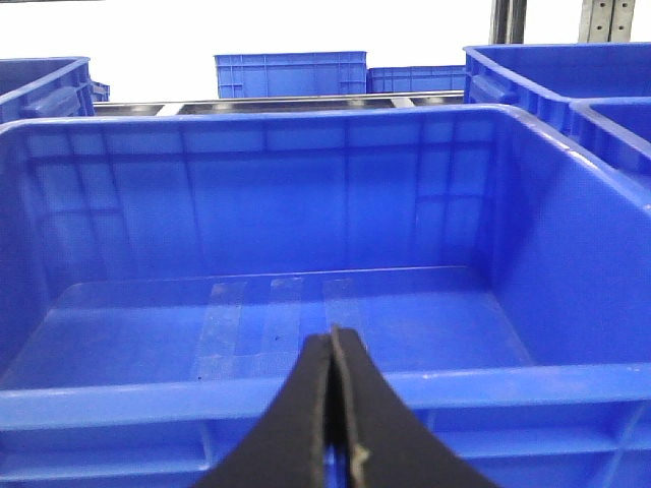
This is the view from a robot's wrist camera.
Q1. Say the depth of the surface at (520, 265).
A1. It's roughly 38.1 cm from the lens.

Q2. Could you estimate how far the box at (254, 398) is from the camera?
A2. Depth: 14.0 cm.

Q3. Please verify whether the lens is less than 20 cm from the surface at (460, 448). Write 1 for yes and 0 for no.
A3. 1

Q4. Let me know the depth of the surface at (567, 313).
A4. Roughly 31.7 cm from the viewpoint.

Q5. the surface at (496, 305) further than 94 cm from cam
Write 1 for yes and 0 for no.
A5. 0

